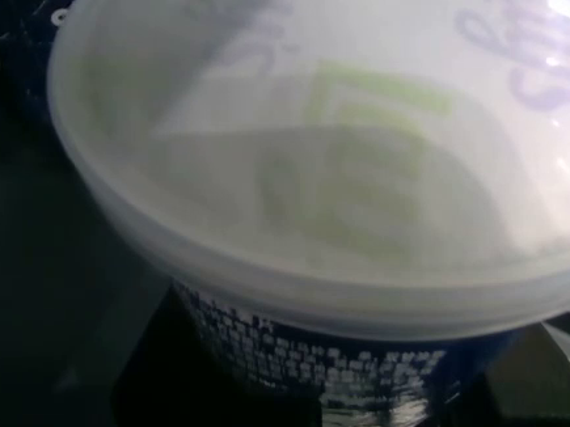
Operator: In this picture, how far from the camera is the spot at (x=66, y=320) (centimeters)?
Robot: 27.7 cm.
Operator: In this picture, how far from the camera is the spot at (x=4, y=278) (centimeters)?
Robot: 29.0 cm.
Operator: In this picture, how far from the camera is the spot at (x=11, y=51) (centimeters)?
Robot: 25.8 cm.
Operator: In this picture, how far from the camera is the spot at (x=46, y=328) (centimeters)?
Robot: 27.4 cm.
